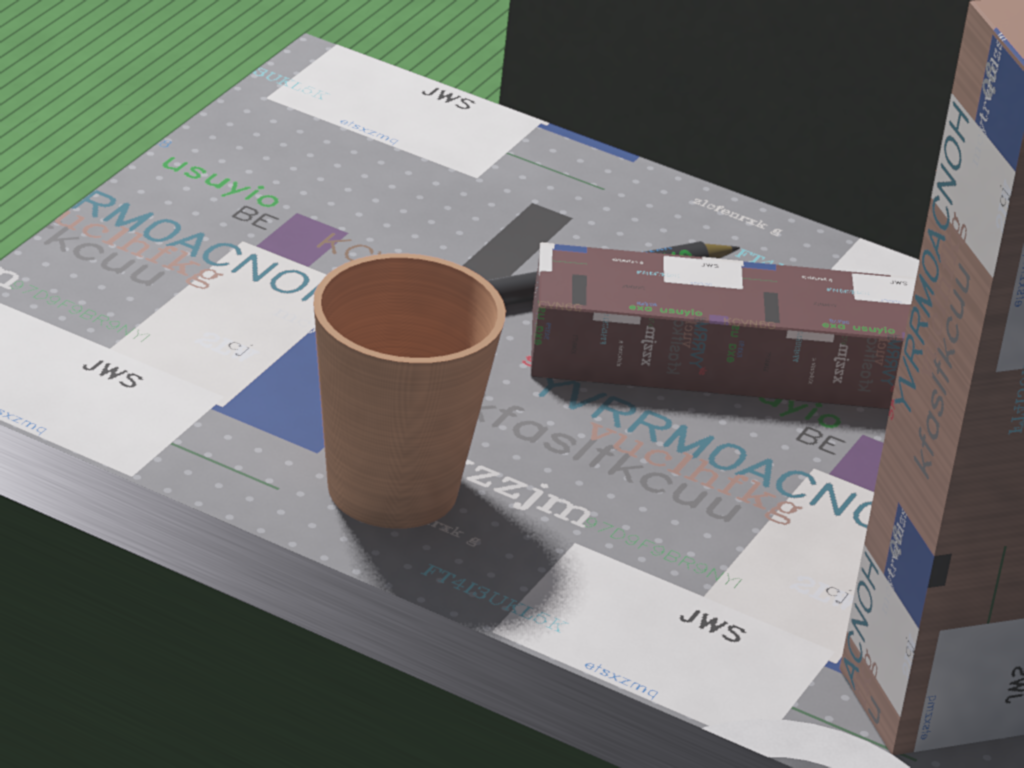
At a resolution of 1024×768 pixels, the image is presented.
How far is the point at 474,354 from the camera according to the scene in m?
1.320

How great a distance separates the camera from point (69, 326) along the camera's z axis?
1461mm

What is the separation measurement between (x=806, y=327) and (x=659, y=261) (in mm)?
74

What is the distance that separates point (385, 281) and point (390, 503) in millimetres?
89

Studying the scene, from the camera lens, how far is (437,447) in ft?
4.411

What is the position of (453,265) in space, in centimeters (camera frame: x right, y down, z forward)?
(-2.3, -4.7, 136.6)

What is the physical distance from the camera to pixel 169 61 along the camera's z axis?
348.8cm

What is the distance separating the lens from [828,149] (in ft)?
6.111

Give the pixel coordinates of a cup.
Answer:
(402, 403)

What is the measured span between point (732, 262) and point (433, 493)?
0.199 metres

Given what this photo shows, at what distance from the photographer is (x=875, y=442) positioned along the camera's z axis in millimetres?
1448

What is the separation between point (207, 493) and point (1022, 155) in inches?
15.60

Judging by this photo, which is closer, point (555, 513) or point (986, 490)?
point (986, 490)

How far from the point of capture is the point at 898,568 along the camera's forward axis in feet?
4.136

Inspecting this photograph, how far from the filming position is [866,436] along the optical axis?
57.14 inches

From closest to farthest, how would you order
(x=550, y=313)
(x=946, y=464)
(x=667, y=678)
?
(x=946, y=464)
(x=667, y=678)
(x=550, y=313)

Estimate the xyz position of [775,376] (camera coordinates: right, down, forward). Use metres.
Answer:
(0.112, -0.003, 1.459)

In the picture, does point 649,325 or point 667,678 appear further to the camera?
point 649,325
